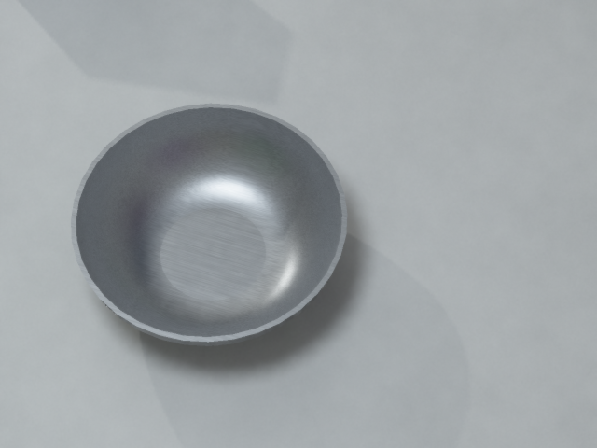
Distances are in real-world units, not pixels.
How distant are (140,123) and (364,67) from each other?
16.4 centimetres

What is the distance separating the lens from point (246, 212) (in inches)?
36.97

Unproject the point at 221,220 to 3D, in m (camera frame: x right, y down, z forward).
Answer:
(-0.047, -0.002, 0.936)

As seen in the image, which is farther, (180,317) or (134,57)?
(134,57)

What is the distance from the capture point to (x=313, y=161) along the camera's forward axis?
917 millimetres

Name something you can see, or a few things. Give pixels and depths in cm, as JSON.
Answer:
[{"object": "bowl", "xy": [209, 224], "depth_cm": 93.5}]

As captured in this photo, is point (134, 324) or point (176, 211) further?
point (176, 211)

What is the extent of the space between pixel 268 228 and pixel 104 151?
0.358ft

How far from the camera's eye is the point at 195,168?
94.5 centimetres

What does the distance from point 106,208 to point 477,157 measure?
9.21 inches

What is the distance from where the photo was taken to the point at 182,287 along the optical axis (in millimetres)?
913

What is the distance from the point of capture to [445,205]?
3.103 ft

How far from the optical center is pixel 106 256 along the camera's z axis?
0.908 metres

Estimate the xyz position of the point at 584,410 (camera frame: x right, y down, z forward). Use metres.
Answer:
(0.164, 0.106, 0.877)

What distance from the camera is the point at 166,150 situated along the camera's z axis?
93.8 cm

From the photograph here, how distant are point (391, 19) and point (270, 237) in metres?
0.187

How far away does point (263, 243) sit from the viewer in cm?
92.8

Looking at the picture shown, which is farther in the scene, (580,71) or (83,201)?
(580,71)
